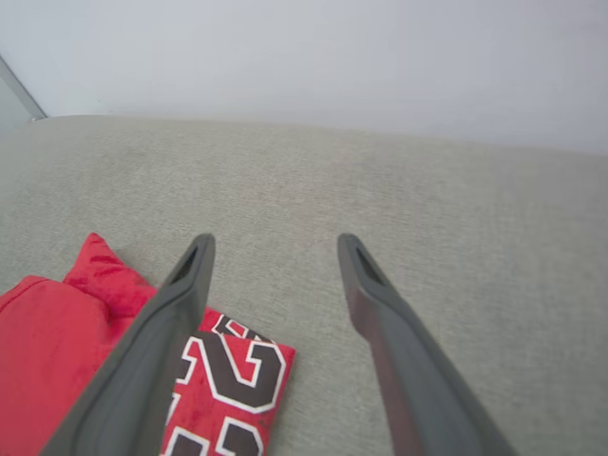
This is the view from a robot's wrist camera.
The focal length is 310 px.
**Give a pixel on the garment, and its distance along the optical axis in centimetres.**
(27,361), 17.0 cm

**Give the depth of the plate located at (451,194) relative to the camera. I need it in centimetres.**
I can't see the plate here.

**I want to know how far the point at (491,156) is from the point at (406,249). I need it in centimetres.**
Close to 16.7 cm.

